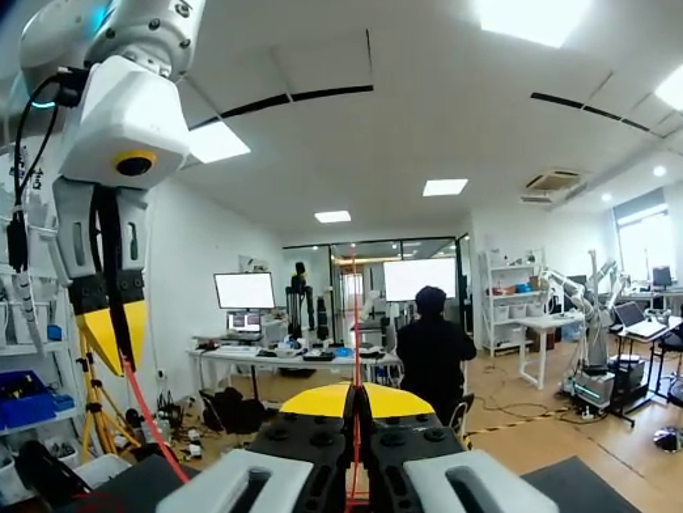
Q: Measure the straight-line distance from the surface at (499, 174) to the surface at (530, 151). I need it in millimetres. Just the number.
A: 728
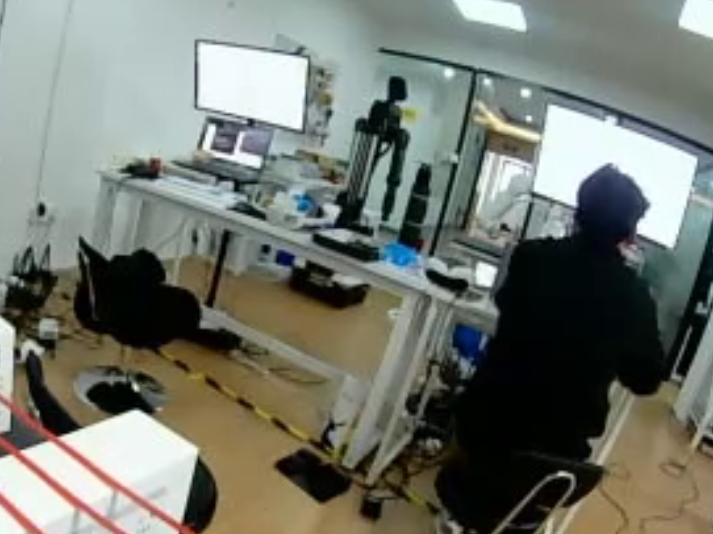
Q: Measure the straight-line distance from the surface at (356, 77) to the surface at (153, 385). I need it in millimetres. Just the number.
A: 4663
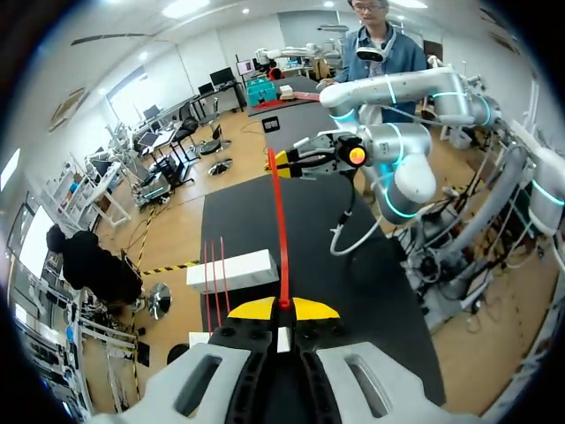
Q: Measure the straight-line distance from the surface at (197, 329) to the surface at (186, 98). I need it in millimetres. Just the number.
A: 5316
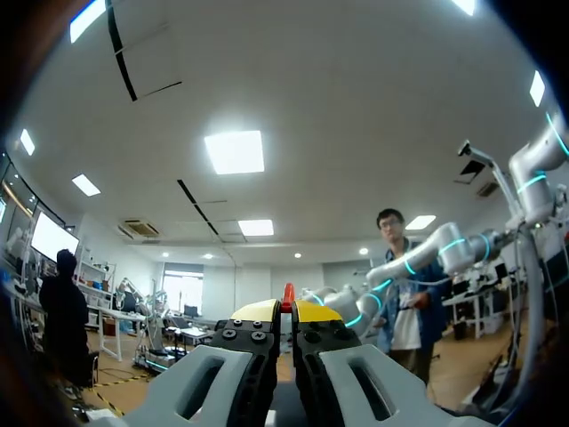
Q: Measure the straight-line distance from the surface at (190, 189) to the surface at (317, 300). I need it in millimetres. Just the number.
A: 2412
